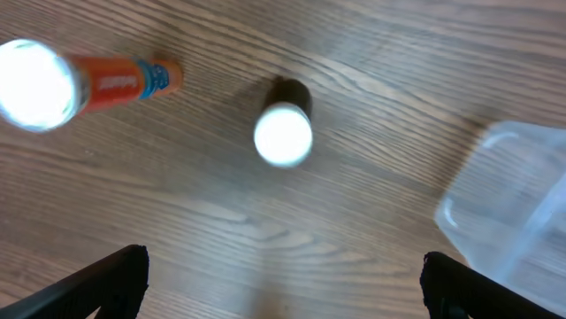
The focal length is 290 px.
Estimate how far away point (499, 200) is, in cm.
27.1
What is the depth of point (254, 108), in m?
0.25
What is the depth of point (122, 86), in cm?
15.4
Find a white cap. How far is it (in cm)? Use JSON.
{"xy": [284, 131], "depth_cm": 14.1}
